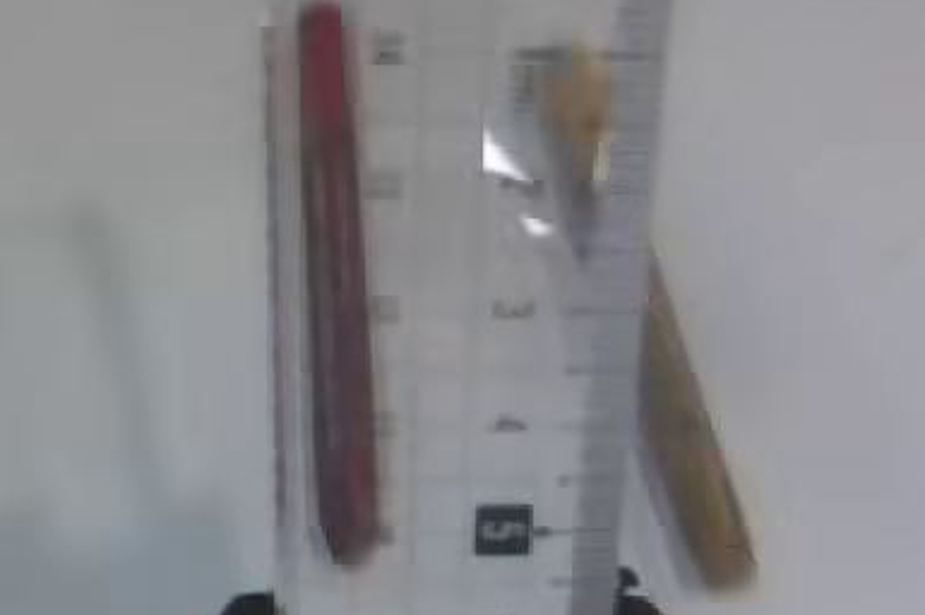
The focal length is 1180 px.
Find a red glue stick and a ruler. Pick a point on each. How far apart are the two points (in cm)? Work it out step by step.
Red glue stick: pixel (335, 315), depth ≈ 10.4 cm
Ruler: pixel (467, 315), depth ≈ 10.2 cm
Difference in the image plane ≈ 1.2 cm
Depth difference = 10.4 − 10.2 = 0.2 cm
Total distance = √(difference in the image plane² + depth difference²) = √(1.2² + 0.2²) = 1.2 cm
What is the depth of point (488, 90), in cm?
9.4
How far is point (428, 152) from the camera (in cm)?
9.7
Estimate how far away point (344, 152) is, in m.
0.097
